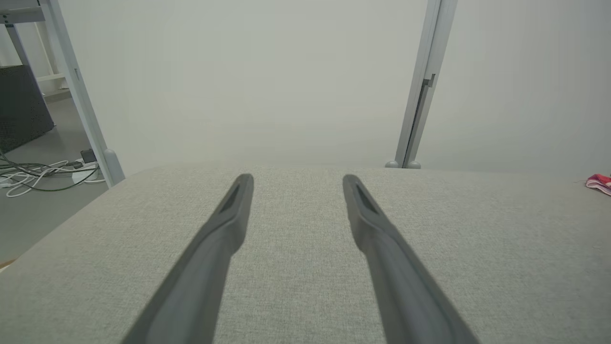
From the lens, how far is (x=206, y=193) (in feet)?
1.20

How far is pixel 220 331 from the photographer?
18.7cm

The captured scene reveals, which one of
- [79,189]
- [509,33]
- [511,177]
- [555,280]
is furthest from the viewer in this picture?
[79,189]

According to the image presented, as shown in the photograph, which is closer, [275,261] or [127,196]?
[275,261]

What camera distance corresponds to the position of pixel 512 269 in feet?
0.76

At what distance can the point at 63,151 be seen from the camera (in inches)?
51.58

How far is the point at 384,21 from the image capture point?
566mm

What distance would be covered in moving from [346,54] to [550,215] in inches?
20.52

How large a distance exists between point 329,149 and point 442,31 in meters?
0.42

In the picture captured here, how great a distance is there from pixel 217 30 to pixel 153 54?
0.20 m

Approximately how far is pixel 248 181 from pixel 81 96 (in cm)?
97.2

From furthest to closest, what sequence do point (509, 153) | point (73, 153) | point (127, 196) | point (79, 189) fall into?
point (73, 153)
point (79, 189)
point (509, 153)
point (127, 196)

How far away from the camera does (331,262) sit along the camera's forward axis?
0.24 meters

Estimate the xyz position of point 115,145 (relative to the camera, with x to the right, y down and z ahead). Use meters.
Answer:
(-0.663, -0.071, 0.797)

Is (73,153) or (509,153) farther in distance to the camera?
(73,153)

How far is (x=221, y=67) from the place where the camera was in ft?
2.12

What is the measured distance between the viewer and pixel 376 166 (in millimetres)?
754

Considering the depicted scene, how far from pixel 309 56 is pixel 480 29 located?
1.409 feet

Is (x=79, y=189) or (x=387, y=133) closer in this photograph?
(x=387, y=133)

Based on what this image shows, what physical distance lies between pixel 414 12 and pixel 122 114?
2.945ft

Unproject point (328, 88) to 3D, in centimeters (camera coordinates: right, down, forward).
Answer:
(6.6, -21.6, 65.0)

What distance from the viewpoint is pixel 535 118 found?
2.109 ft

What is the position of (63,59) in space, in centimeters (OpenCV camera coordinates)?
(-73.2, -32.0, 66.4)
